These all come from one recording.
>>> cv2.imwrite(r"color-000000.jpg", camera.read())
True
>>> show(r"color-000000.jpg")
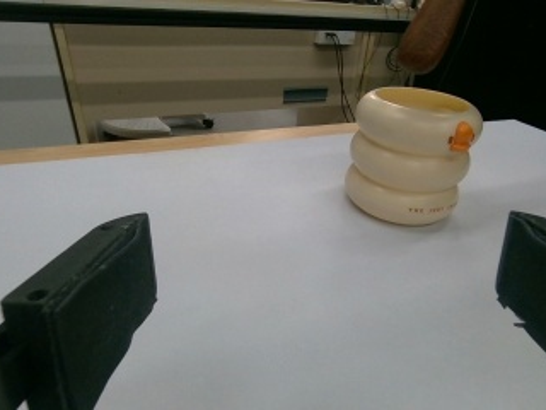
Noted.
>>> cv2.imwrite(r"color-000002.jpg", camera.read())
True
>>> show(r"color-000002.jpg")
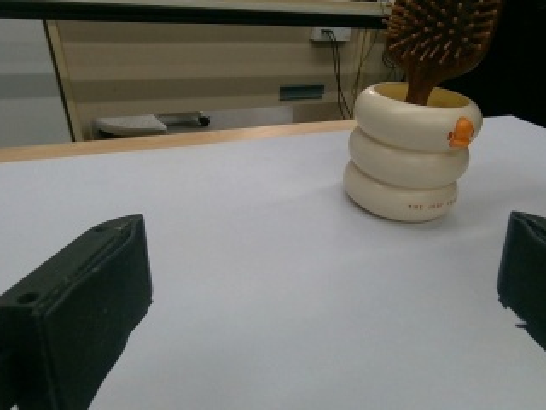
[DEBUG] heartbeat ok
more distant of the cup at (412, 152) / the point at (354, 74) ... the point at (354, 74)
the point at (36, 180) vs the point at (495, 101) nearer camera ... the point at (36, 180)
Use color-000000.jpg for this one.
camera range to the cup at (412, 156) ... 28.8 cm
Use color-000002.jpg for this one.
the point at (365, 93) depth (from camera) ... 30.3 cm
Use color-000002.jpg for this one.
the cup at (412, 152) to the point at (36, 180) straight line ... 33.5 cm
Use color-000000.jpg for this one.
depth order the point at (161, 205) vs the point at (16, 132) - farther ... the point at (16, 132)
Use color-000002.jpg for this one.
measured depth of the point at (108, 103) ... 135.0 cm
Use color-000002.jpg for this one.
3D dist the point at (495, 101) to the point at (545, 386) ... 117.5 cm
